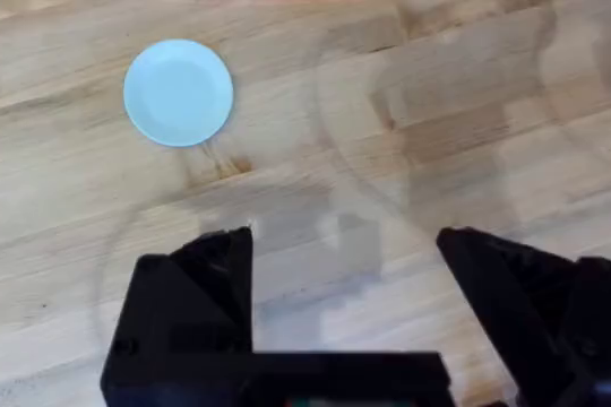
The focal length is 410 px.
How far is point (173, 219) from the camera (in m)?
0.439
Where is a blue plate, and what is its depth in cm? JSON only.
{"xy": [178, 93], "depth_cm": 44.0}
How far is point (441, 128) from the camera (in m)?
0.458
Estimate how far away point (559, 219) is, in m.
0.462
